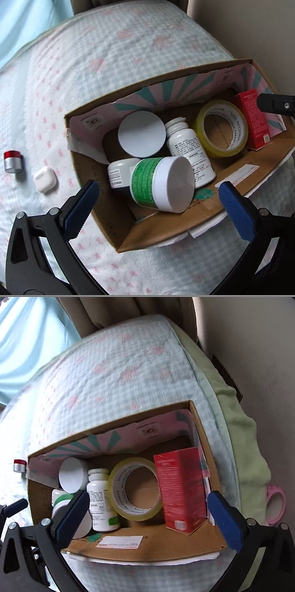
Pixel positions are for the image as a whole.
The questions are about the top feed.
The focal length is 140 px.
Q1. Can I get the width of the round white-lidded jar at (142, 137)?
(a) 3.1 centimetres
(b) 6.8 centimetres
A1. b

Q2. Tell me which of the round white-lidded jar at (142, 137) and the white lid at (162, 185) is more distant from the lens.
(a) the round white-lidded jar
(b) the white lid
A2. a

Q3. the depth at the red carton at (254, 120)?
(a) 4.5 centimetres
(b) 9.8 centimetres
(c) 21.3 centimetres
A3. c

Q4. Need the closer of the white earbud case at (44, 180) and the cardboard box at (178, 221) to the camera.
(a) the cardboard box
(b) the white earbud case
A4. a

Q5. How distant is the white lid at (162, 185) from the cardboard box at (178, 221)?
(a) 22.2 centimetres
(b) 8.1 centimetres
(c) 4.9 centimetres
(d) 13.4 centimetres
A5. c

